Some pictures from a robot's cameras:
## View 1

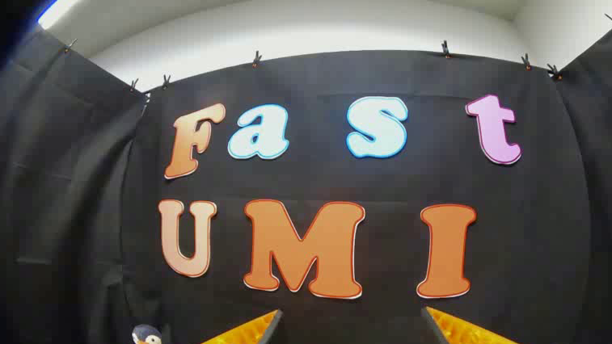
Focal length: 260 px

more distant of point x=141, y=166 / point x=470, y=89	point x=141, y=166
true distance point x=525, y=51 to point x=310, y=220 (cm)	141.7
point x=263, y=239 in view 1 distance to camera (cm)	73.3
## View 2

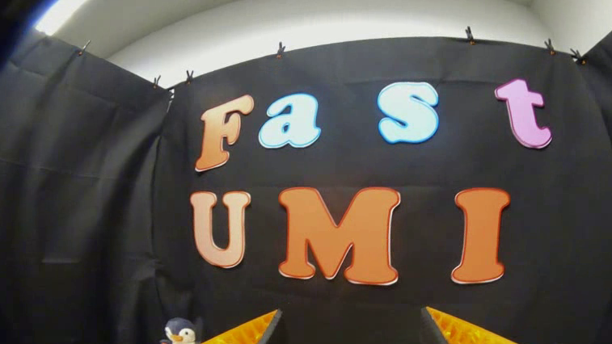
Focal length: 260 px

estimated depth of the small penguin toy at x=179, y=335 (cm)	55.4
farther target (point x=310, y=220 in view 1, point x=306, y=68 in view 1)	point x=306, y=68 in view 1
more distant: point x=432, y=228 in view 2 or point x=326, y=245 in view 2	point x=326, y=245 in view 2
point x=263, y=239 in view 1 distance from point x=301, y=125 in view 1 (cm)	41.6
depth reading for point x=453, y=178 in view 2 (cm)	62.3
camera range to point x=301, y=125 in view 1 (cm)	83.7
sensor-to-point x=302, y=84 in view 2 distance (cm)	91.2
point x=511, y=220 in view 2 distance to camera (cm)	52.9
